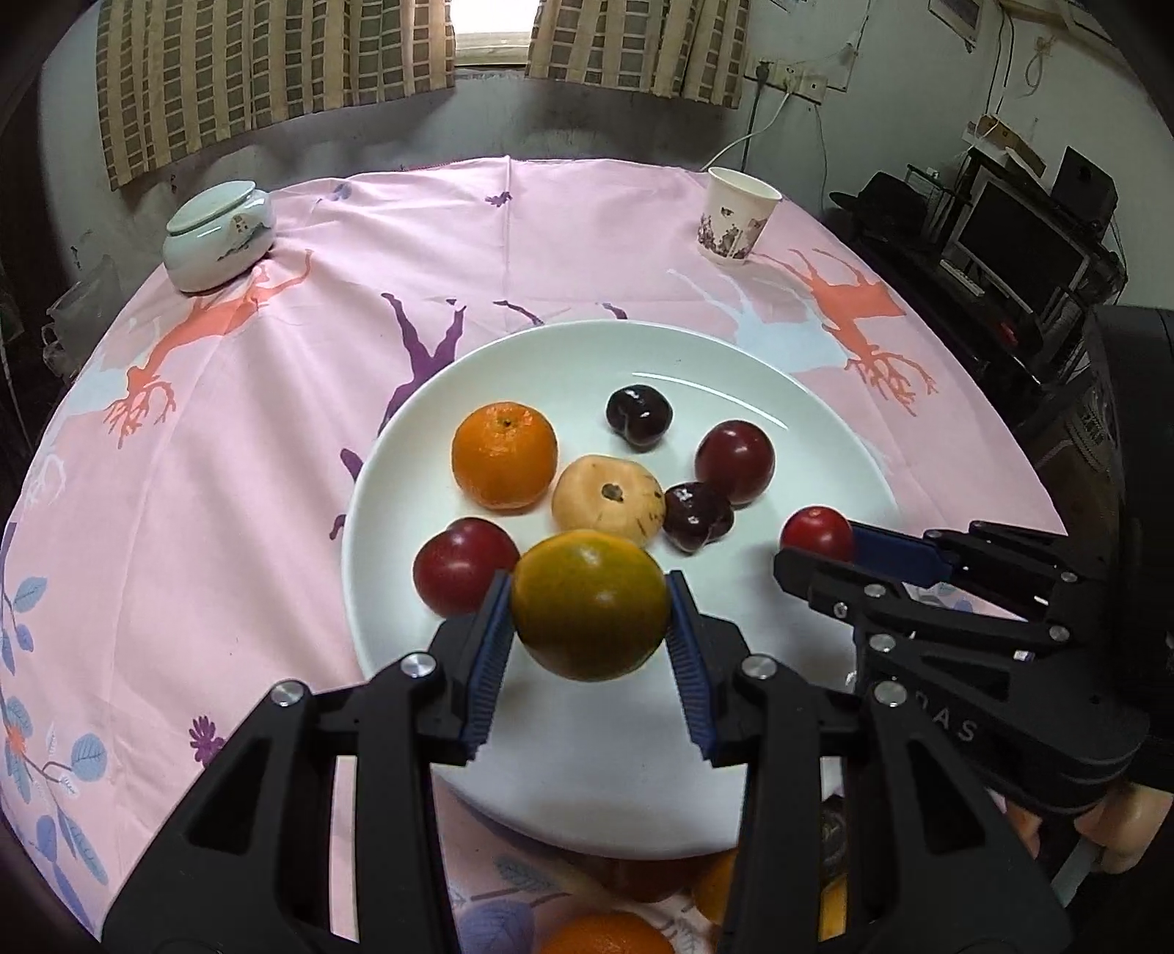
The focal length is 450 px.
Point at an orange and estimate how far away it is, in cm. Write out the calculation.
Pixel: (503, 448)
Edges: (504, 402), (504, 510)
Size in pixels = 510 - 402 = 108 px
True size ≈ 4.5 cm
Distance from the camera = focal length · true size / size in pixels = 450 · 4.5 / 108 = 18.8 cm
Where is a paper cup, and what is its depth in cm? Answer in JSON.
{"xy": [739, 203], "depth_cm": 33.1}
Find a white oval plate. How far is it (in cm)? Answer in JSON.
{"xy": [585, 766], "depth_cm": 13.8}
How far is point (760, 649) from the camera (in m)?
0.173
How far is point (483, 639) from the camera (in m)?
0.089
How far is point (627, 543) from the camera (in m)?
0.109
